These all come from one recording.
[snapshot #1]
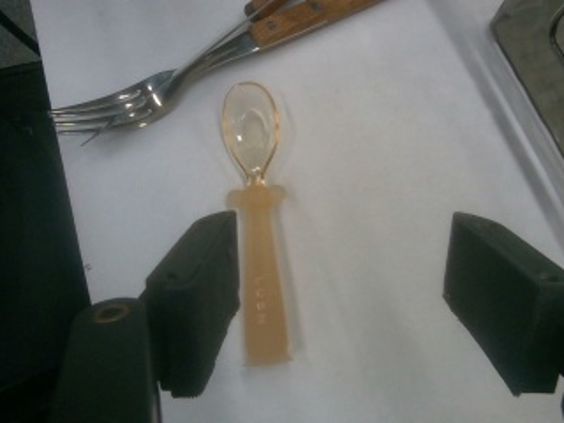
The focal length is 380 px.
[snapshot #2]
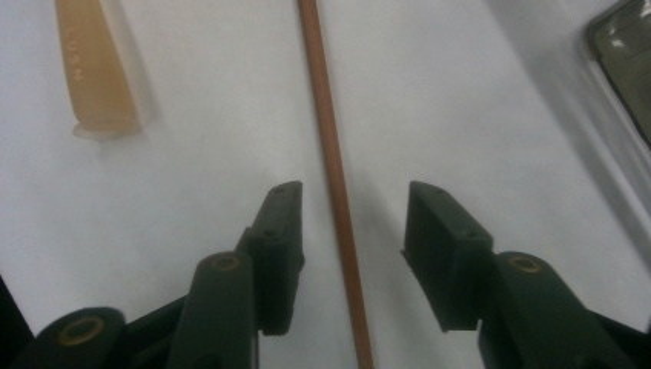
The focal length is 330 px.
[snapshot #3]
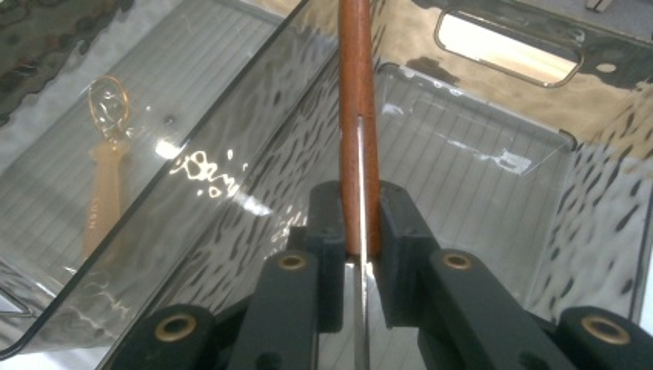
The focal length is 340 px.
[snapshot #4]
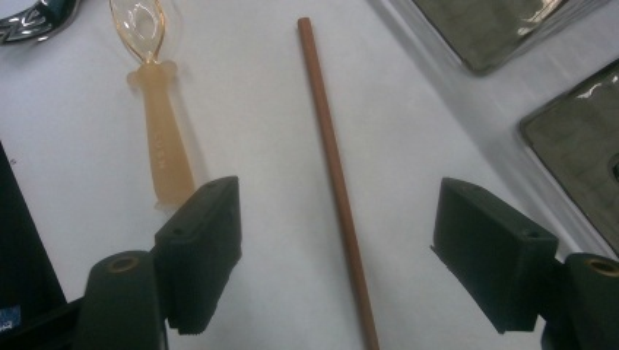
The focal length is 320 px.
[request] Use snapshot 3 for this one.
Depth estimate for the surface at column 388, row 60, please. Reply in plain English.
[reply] The z-distance from the camera to the surface at column 388, row 60 is 25.7 centimeters.
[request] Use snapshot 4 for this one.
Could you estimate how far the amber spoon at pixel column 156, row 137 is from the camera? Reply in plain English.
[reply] The amber spoon at pixel column 156, row 137 is at a depth of 15.2 centimeters.
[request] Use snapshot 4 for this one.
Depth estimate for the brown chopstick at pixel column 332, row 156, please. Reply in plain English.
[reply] The brown chopstick at pixel column 332, row 156 lies at roughly 16.8 centimeters from the camera.
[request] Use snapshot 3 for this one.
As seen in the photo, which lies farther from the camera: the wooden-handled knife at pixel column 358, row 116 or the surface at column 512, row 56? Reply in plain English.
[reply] When the wooden-handled knife at pixel column 358, row 116 and the surface at column 512, row 56 are compared by camera distance, the farther is the surface at column 512, row 56.
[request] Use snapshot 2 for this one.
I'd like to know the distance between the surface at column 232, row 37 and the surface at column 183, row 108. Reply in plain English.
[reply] The vector from the surface at column 232, row 37 to the surface at column 183, row 108 has a length of 3.4 centimeters.
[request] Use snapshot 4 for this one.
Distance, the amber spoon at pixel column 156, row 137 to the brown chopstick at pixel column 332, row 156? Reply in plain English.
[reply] Measured point to point, the amber spoon at pixel column 156, row 137 and the brown chopstick at pixel column 332, row 156 are 8.7 centimeters apart.
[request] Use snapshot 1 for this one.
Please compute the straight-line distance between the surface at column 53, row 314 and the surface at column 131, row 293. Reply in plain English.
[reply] The actual distance between the surface at column 53, row 314 and the surface at column 131, row 293 is close to 4.5 centimeters.
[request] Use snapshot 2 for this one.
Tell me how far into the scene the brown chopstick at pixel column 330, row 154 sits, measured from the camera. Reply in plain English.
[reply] The estimated depth of the brown chopstick at pixel column 330, row 154 from the camera is 12.9 centimeters.
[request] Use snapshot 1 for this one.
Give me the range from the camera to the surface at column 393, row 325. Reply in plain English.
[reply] The distance from the camera to the surface at column 393, row 325 is 17.2 centimeters.
